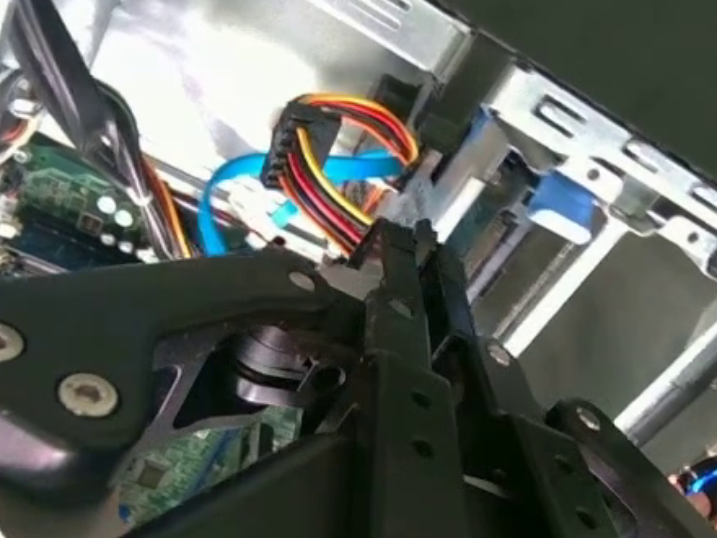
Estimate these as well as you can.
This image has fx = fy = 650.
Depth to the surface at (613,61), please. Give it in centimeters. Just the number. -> 13.5
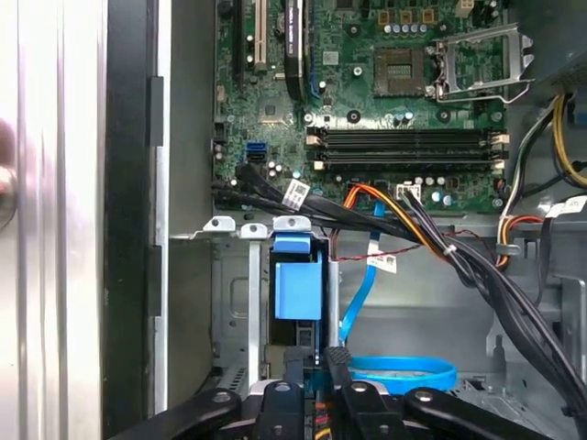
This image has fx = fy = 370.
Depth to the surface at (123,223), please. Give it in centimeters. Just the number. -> 15.7
